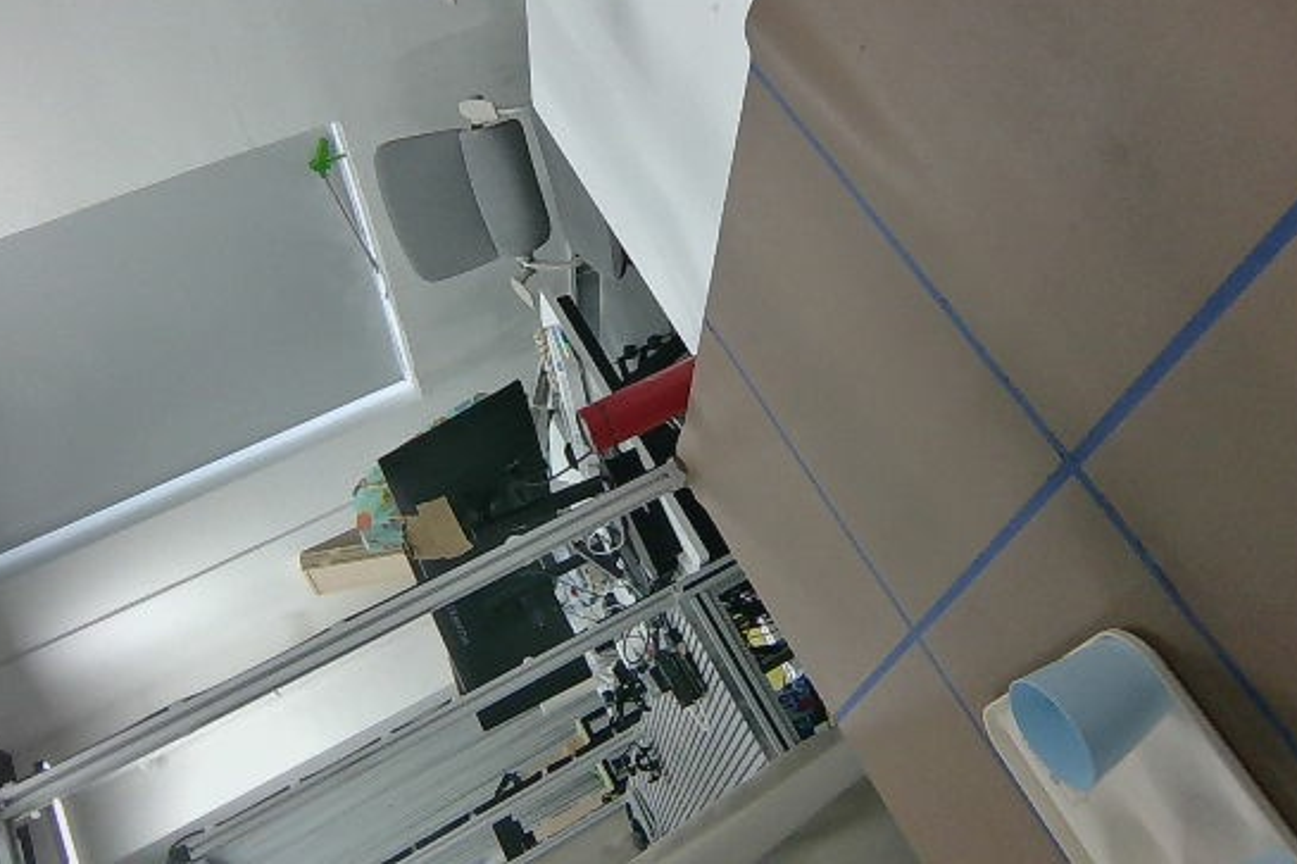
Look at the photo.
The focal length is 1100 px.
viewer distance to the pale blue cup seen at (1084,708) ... 68.0 centimetres.
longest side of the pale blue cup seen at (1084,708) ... 9.8 centimetres.
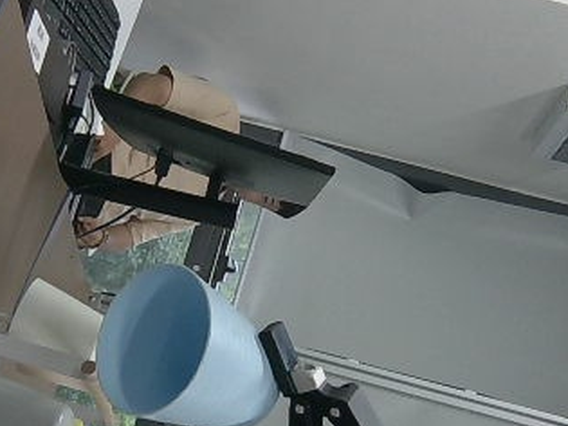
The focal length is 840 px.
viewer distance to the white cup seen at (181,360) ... 46.9 centimetres.
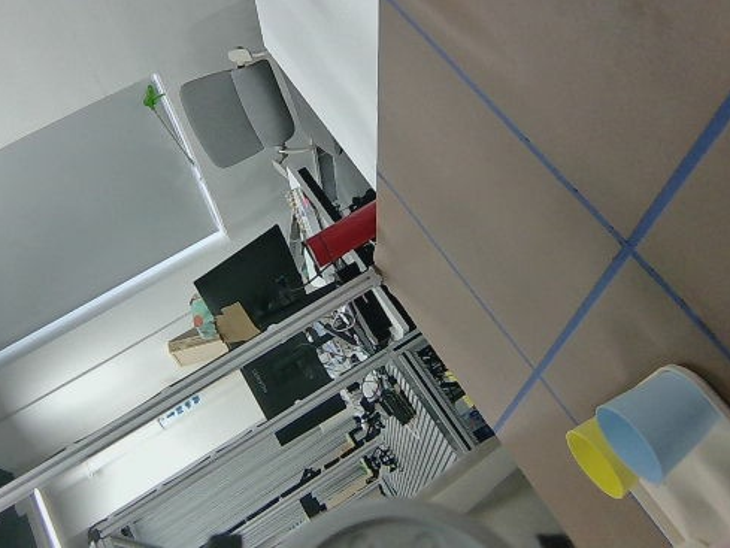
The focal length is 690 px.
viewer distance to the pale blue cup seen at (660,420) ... 58.7 centimetres.
